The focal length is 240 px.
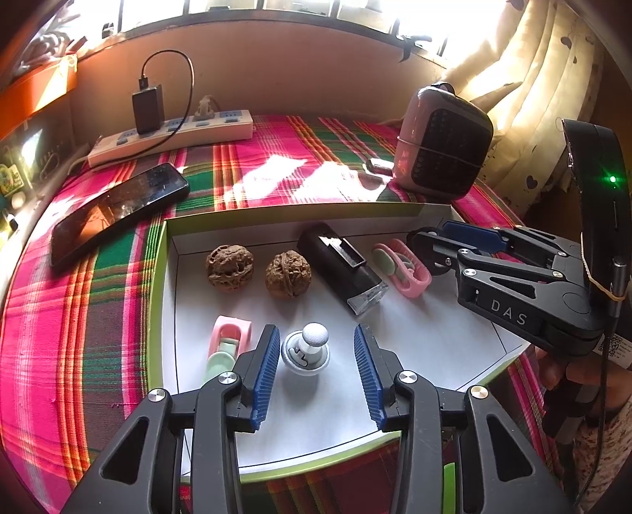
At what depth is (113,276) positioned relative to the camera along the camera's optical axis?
0.14 m

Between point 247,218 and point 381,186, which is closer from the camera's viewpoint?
point 247,218

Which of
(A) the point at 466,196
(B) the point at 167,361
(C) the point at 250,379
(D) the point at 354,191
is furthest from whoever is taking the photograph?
(A) the point at 466,196

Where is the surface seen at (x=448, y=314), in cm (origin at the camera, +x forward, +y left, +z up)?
(16.7, -10.3, -3.5)

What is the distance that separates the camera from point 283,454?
0.312 feet

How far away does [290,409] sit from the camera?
11.1 centimetres

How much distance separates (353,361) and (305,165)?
21.9 cm

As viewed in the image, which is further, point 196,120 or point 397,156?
point 196,120

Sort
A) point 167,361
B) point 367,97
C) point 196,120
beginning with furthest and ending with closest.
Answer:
1. point 367,97
2. point 196,120
3. point 167,361

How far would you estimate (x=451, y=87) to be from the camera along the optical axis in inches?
8.20

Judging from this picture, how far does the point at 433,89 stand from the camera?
18.2 centimetres

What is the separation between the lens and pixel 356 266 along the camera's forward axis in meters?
0.15

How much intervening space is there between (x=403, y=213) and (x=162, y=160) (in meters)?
0.29

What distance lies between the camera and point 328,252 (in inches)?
6.09

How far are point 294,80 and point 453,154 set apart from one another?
33.3cm

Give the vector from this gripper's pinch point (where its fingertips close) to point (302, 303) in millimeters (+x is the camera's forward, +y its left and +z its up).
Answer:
(22, 8, 13)

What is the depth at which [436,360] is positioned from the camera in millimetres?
141

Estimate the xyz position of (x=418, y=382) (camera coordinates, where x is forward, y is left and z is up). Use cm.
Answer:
(7.3, -3.6, -4.0)

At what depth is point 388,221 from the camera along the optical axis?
195mm

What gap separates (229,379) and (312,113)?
0.49 meters

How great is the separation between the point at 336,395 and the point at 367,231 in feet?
0.42

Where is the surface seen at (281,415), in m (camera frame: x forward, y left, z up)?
(0.108, 0.018, -0.076)

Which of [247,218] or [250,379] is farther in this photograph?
[247,218]

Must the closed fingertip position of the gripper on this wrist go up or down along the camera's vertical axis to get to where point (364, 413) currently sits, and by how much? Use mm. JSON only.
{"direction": "down", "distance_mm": 45}

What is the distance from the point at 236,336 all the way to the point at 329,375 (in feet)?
0.18

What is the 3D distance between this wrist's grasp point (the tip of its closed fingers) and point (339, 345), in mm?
20

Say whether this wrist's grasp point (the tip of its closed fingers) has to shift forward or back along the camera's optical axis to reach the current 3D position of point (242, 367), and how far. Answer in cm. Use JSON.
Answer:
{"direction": "back", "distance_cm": 4.6}
